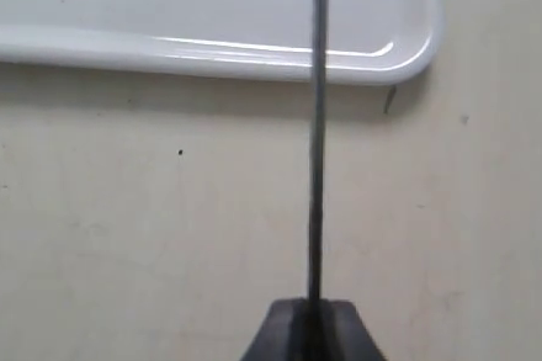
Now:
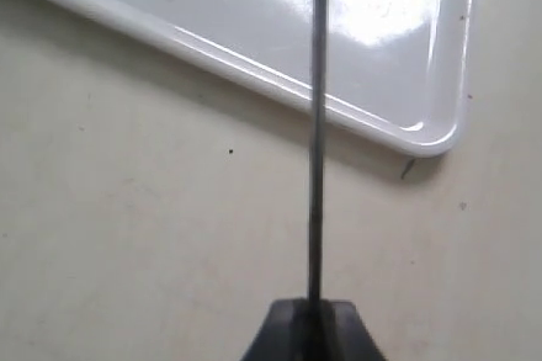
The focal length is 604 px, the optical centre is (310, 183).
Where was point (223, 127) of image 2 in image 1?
[165, 127]
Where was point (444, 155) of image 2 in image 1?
[428, 69]
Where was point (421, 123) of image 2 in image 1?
[393, 41]
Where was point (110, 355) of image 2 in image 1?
out of view
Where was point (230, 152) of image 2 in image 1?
[181, 153]
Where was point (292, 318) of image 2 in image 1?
on the gripper
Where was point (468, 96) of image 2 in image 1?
out of view
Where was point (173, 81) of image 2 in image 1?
[93, 94]
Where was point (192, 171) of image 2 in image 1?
[143, 190]
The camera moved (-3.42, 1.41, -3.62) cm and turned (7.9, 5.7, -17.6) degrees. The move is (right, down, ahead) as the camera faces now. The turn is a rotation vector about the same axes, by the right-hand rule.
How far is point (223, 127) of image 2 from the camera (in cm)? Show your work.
In image 1: (165, 127)
Lens distortion: small
With the camera's turn undone = (165, 127) rotated by (-7.9, -5.7, 17.6) degrees = (114, 157)
Disparity in x = 114 - 223 = -109 px
Pixels from centre = 114 - 310 = -196 px
Depth = (focal length · move right - pixels from centre · move ahead) / disparity = (604 · (-3.42) - (-196) · (-3.62)) / (-109) = (-2065.68 - 709.52) / (-109) = -2775.2 / (-109) = 25.5 cm
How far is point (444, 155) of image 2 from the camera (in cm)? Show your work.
In image 1: (428, 69)
Lens distortion: small
With the camera's turn undone = (428, 69) rotated by (-7.9, -5.7, 17.6) degrees = (382, 184)
Disparity in x = 382 - 444 = -62 px
Pixels from centre = 382 - 310 = 72 px
Depth = (focal length · move right - pixels from centre · move ahead) / disparity = (604 · (-3.42) - 72 · (-3.62)) / (-62) = (-2065.68 - (-260.64)) / (-62) = -1805.04 / (-62) = 29.1 cm
